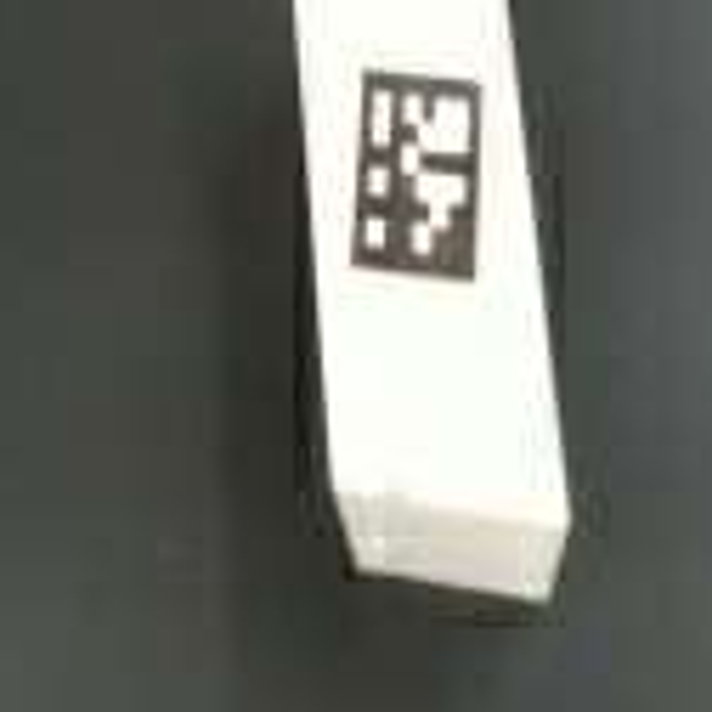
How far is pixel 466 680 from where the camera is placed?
0.524 ft

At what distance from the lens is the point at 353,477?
0.132 meters

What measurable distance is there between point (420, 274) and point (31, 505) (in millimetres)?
83

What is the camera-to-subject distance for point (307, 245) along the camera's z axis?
179 mm

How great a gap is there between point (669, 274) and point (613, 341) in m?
0.014

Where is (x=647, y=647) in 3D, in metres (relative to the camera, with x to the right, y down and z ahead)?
(0.053, 0.030, 0.157)

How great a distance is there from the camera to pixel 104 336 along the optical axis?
180 millimetres

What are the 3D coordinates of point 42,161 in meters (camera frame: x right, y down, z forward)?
(-0.063, -0.022, 0.189)

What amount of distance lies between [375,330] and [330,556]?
0.039 m

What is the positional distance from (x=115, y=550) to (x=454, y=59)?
0.267ft

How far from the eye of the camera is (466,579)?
0.156 metres

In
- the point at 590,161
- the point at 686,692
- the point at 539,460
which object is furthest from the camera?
the point at 590,161

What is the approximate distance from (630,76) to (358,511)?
0.082 meters

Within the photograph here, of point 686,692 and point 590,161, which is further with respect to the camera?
point 590,161

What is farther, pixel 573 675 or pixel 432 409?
pixel 573 675

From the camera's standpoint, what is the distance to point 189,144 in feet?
0.610

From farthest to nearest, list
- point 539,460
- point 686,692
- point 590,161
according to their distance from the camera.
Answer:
point 590,161
point 686,692
point 539,460

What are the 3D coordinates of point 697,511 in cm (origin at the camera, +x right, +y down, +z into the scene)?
(6.3, 1.6, 16.1)

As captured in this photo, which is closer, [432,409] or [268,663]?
[432,409]

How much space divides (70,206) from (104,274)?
1.1cm

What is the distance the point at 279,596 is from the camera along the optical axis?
0.166 metres

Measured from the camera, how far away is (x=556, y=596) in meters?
0.161

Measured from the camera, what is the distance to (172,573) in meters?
0.169
